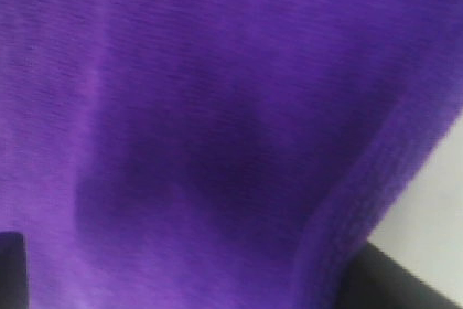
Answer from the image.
Query: how much further forward from the fingertips to the towel at pixel (x=151, y=46)
Result: Approx. 1.0 cm.
Query: Where is the towel at pixel (x=151, y=46) left-right relative to the gripper fingers, and how far?
Result: 0.4 cm left.
